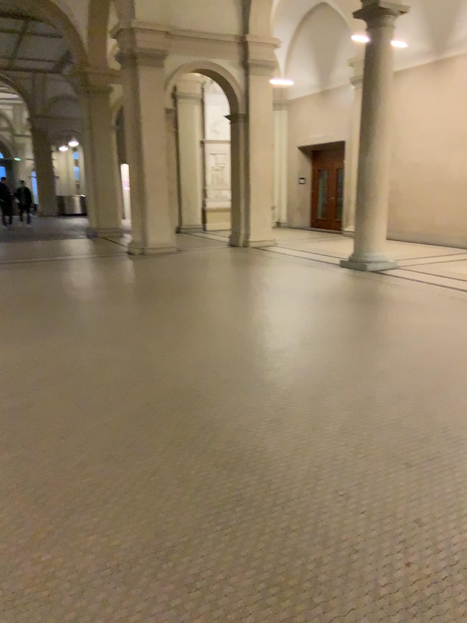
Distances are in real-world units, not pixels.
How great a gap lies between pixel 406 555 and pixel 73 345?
3.69 meters

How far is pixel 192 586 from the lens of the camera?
1.99 m

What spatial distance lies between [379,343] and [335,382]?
1.12 m

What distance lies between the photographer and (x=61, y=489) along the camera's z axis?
2629mm

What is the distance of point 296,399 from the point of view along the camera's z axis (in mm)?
3691

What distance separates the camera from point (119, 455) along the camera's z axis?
2.95 meters

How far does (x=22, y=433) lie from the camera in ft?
10.7

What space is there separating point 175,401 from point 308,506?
147cm

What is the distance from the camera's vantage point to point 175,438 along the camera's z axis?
3.14m

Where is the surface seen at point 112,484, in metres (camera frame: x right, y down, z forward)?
(-0.62, 0.92, 2.66)

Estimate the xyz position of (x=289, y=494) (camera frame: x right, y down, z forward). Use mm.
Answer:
(282, 939, 2562)

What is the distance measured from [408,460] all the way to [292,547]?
999 millimetres

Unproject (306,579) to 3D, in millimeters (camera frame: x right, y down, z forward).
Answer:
(288, 1069, 2012)

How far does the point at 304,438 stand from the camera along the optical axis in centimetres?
313

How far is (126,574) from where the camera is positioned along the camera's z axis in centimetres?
205

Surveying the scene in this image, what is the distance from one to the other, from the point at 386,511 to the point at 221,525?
0.78 meters

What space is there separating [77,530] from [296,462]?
1.19 meters

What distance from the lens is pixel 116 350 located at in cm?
485
